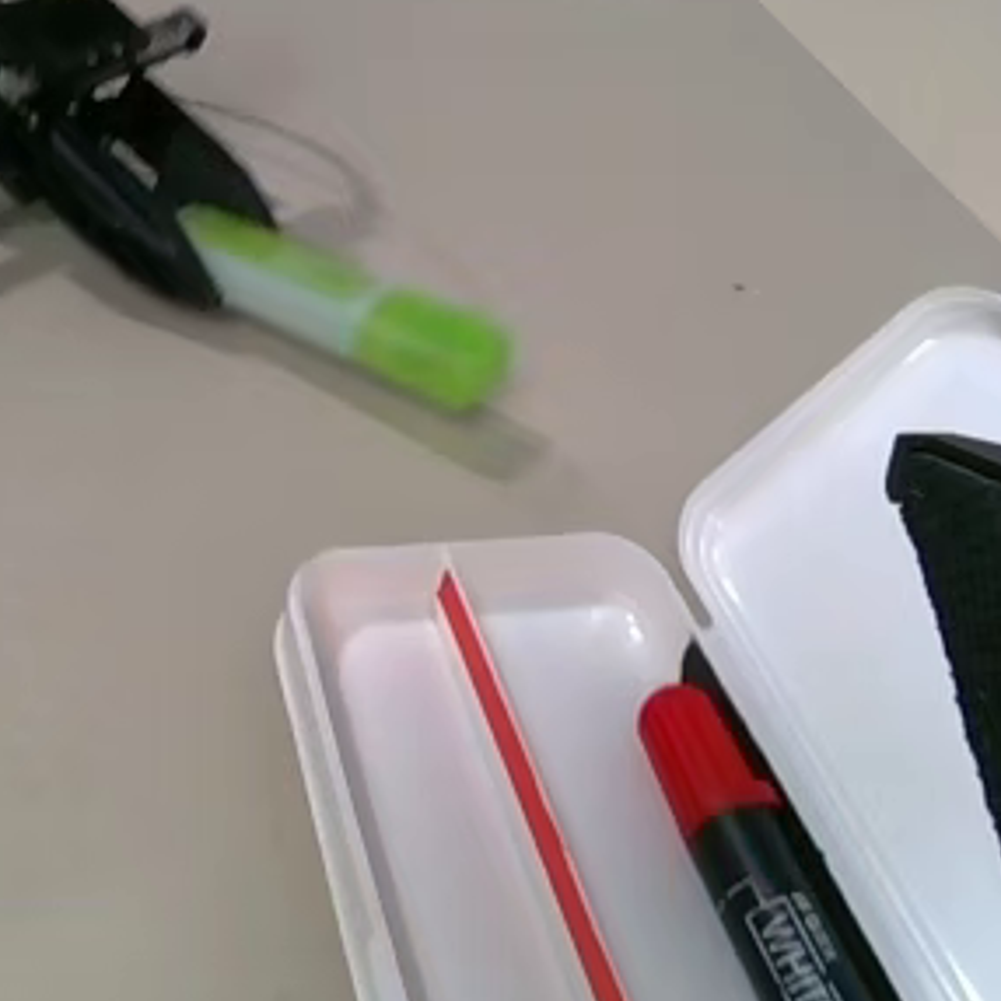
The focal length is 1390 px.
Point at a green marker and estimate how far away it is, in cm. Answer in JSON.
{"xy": [428, 344], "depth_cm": 37.7}
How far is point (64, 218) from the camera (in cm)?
41.9
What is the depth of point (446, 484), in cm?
36.0
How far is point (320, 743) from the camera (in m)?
0.280
